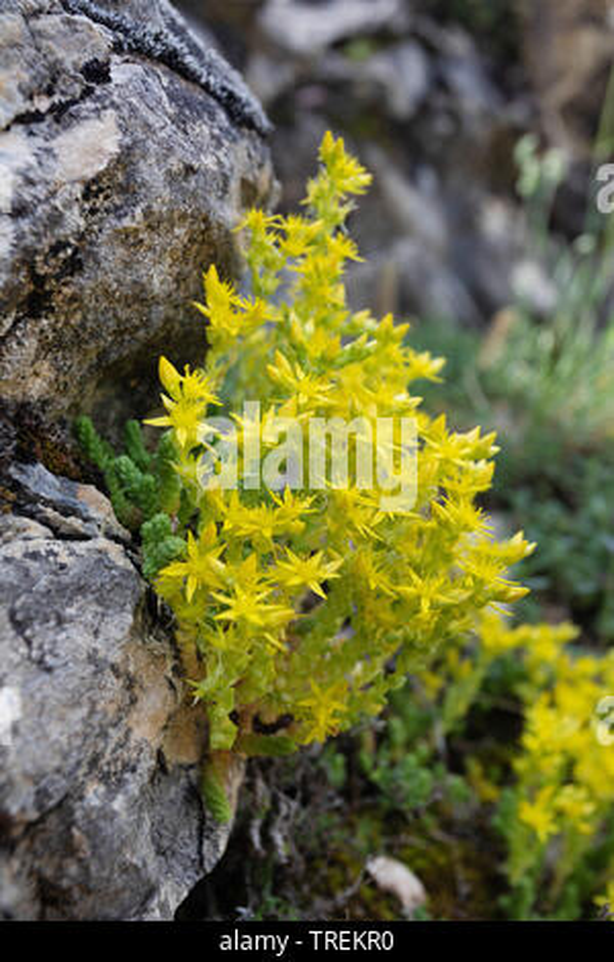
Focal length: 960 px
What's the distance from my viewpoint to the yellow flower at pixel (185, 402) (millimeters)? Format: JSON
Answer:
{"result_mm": 174}
